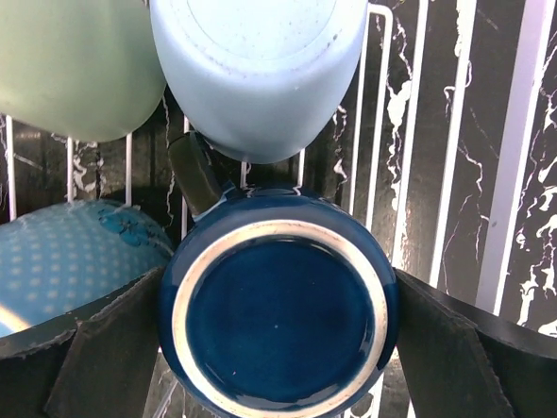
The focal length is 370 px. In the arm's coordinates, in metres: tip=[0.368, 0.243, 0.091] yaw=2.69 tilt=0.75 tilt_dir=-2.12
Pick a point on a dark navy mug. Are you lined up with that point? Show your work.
Dark navy mug: at (278, 294)
Spot straight below the gripper: (276, 278)
Error right in the picture ≈ -0.002 m
Error up in the picture ≈ 0.004 m
Picture right, in the arm's axes = (cos(yaw), sin(yaw)) = (cos(2.69), sin(2.69)) = (-0.900, 0.436)
Picture up, in the arm's axes = (-sin(yaw), cos(yaw)) = (-0.436, -0.900)
Move = error right * picture right + error up * picture up = -0.002 * (-0.900, 0.436) + 0.004 * (-0.436, -0.900) = (0.000, -0.004) m
New position = tip + move = (0.368, 0.243) + (0.000, -0.004) = (0.368, 0.239) m
Length of the move = sqrt(0.000^2 + (-0.004)^2) = 0.004 m
Lined up (within 0.02 m)? 0.004 < 0.02, so yes
